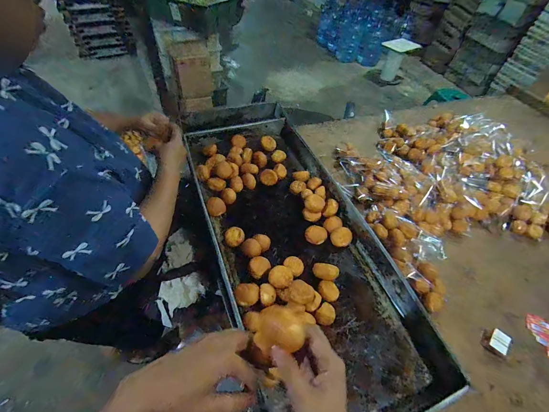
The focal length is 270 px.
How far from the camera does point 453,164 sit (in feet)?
3.46

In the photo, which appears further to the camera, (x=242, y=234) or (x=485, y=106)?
(x=485, y=106)

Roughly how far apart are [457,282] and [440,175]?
0.41 meters

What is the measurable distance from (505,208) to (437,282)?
470 mm

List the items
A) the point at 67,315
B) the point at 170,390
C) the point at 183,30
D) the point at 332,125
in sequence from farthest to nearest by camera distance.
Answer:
the point at 183,30
the point at 332,125
the point at 67,315
the point at 170,390

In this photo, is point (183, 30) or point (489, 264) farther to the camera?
point (183, 30)

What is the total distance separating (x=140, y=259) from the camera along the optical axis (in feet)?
1.64

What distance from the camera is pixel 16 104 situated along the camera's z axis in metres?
0.46

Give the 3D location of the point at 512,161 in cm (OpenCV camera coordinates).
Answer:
(88.6, -16.6, 100.9)

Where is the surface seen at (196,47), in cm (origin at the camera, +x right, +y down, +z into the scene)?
(-54.5, -111.1, 190.7)

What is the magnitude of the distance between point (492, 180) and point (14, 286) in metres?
1.41

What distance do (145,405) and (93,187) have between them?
320 millimetres

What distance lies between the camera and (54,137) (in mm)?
390

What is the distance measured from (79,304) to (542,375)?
1.10 meters

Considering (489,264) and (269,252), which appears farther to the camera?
(489,264)

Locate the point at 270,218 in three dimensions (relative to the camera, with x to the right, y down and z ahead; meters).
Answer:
(-0.012, 0.036, 0.780)

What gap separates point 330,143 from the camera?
4.208 ft

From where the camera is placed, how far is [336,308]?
608 millimetres

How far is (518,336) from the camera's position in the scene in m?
0.70

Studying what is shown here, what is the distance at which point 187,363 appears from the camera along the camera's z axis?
1.022 feet

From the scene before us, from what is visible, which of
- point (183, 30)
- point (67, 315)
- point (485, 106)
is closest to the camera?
point (67, 315)

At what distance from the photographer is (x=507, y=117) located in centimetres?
147.3

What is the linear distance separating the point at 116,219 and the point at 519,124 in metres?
2.02
